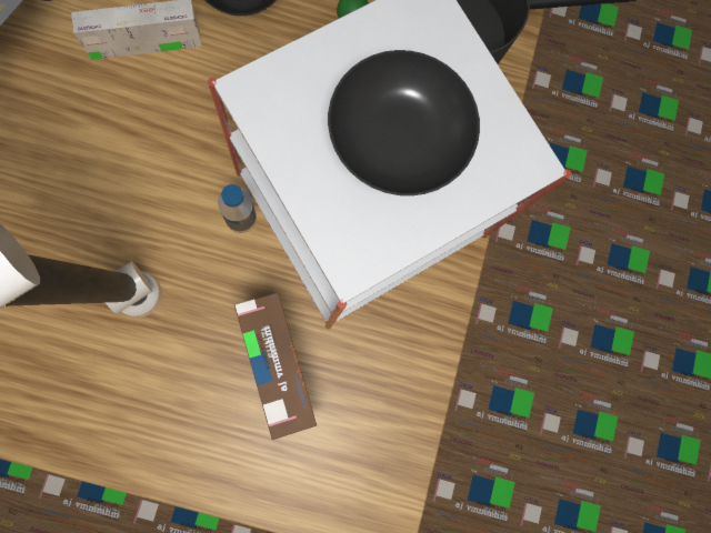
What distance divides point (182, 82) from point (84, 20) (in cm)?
16.8

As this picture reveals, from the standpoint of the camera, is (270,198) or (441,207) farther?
(270,198)

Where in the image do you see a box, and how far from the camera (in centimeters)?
(137, 29), 98.7 centimeters

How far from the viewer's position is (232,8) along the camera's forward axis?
1.08m

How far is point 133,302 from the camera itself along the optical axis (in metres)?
0.90

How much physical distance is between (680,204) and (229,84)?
5.148 ft

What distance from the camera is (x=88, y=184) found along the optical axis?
3.335ft

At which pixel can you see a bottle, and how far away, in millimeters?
[237, 209], 912 millimeters

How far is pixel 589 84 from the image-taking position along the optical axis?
6.182 feet

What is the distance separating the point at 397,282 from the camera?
1.02 m

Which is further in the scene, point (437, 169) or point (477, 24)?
point (477, 24)

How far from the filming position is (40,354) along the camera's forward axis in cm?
96.8

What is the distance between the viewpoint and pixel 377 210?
2.314 ft

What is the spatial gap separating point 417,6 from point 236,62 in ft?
1.39

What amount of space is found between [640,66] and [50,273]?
1885 mm

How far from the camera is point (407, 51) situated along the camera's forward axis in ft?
2.28

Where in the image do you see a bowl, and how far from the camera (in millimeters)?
(403, 122), 721 millimeters

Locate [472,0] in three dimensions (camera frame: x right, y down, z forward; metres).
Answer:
(0.208, -0.471, 1.126)

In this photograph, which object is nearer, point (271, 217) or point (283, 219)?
point (283, 219)

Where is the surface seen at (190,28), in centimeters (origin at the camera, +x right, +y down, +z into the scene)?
(-26.2, -37.9, 101.1)
